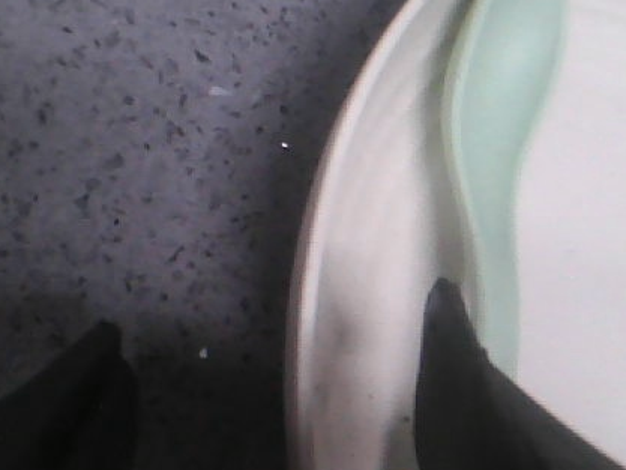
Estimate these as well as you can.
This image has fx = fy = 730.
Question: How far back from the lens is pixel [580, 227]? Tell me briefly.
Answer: The depth of pixel [580, 227] is 20.0 centimetres.

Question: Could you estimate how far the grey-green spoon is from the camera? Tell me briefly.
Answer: The grey-green spoon appears at a camera distance of 17.4 centimetres.

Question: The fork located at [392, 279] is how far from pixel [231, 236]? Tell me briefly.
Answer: I'd need a view that shows the fork, and this one doesn't.

